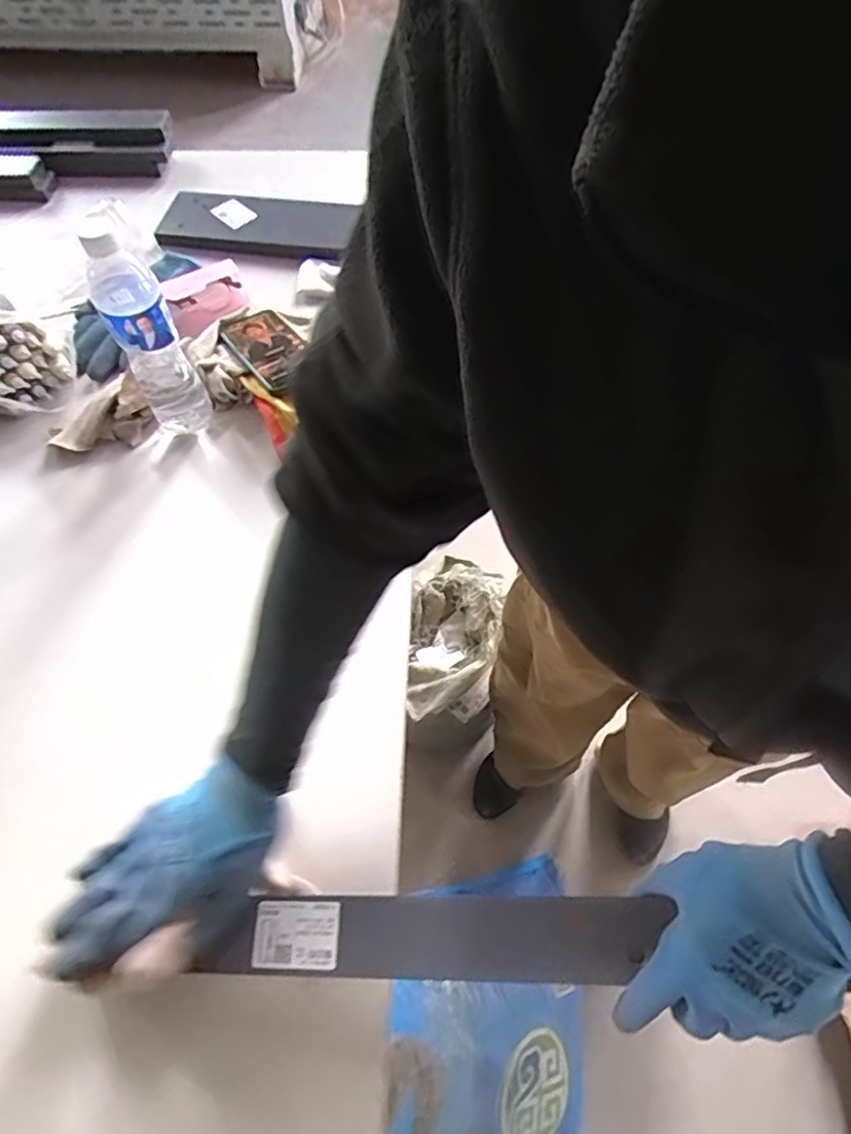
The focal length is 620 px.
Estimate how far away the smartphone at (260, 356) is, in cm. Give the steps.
Edges: (220, 322), (290, 386)
True size across the view ≈ 11.1 cm
Apparent size = √((290 - 220)² + (386 - 322)²) = 95 px
Distance from the camera = focal length × true size / apparent size = 620 × 11.1 / 95 = 72.4 cm
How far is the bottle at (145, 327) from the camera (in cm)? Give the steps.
Edges: (88, 220), (195, 433)
True size across the view ≈ 24.2 cm
Apparent size = √((195 - 88)² + (433 - 220)²) = 238 px
Distance from the camera = focal length × true size / apparent size = 620 × 24.2 / 238 = 63.0 cm
